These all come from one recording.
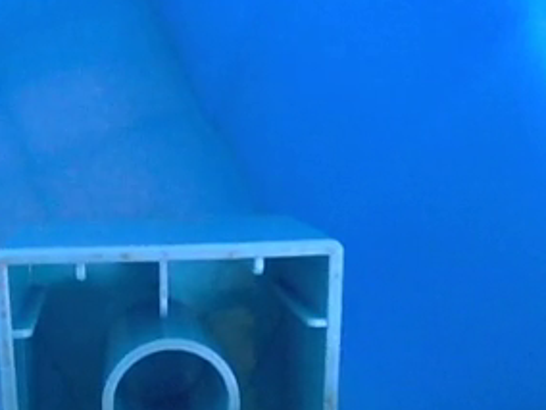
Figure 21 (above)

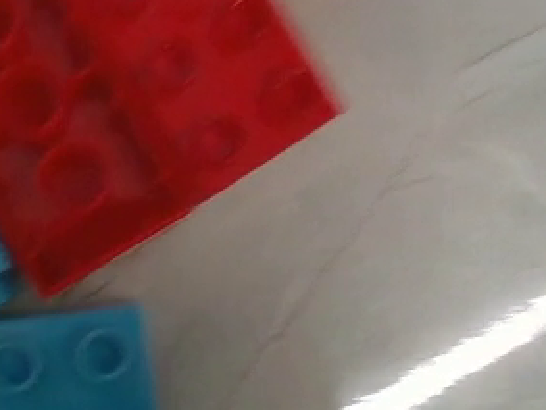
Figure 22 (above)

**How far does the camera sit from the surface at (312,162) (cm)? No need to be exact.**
16

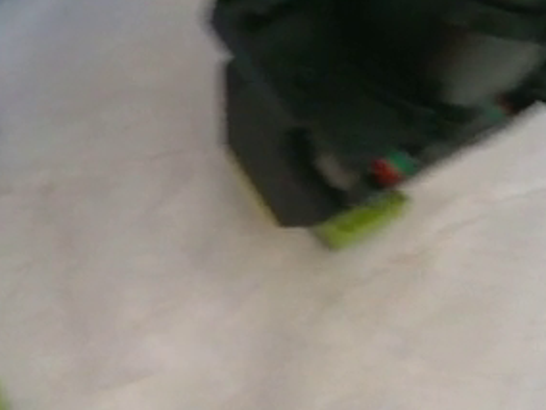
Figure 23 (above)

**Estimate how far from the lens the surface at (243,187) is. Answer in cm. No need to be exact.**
30

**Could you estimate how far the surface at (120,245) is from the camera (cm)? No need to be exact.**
28

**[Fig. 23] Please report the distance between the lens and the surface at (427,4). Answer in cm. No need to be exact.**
18

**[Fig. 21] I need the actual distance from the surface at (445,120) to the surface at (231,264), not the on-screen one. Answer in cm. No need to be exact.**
3

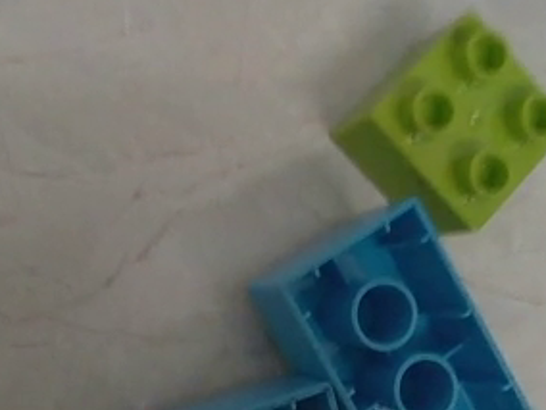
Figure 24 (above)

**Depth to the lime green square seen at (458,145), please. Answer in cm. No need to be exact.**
15

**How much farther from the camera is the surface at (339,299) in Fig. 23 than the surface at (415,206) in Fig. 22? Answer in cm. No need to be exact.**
10

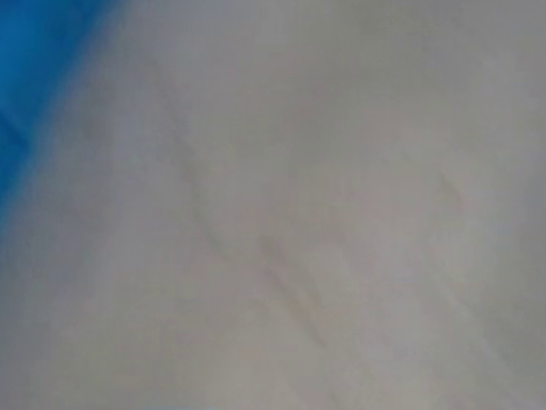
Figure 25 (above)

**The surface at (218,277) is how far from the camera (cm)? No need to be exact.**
23

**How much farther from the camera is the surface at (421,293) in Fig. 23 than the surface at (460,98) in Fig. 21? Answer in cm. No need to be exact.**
19

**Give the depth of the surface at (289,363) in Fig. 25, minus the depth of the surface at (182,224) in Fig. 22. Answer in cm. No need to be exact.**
6

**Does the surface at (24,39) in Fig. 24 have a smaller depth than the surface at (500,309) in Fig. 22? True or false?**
true

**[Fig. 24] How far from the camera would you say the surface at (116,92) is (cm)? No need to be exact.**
15

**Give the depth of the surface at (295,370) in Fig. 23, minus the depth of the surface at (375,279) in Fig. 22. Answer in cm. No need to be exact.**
9

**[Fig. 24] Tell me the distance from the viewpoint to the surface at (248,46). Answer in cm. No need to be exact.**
16

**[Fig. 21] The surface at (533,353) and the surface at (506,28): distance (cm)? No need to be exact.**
4

